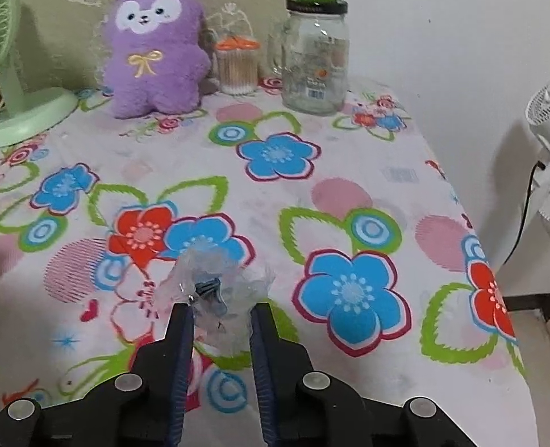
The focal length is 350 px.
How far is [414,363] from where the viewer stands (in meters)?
0.190

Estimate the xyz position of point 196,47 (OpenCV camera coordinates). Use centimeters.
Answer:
(-9.4, -22.8, 40.2)

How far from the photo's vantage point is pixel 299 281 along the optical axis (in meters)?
0.234

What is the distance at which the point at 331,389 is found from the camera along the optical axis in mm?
78

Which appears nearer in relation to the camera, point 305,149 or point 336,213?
point 336,213

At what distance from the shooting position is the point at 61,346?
0.184 meters

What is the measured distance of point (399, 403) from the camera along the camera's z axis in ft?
0.562

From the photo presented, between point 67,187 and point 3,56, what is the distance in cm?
21.5

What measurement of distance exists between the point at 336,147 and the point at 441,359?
0.783 feet

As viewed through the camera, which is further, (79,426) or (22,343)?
(22,343)

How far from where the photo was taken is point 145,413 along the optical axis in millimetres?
67

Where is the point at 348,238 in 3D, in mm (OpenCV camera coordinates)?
(57, 11, 265)

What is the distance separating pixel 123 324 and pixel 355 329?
147 mm

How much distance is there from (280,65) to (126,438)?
16.70 inches

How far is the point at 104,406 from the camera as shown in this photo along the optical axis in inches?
2.47

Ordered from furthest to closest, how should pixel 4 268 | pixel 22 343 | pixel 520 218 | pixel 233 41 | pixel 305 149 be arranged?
pixel 520 218 > pixel 233 41 > pixel 305 149 > pixel 4 268 > pixel 22 343

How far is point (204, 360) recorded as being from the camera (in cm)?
18.8

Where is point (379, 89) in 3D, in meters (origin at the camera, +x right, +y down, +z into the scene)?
(0.167, -0.203, 0.495)

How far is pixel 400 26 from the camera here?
1.516 feet

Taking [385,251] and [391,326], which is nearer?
[391,326]

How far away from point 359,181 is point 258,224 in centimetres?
11.1

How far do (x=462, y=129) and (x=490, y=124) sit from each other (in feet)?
0.218

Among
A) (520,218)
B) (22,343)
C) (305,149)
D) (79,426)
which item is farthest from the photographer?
(520,218)
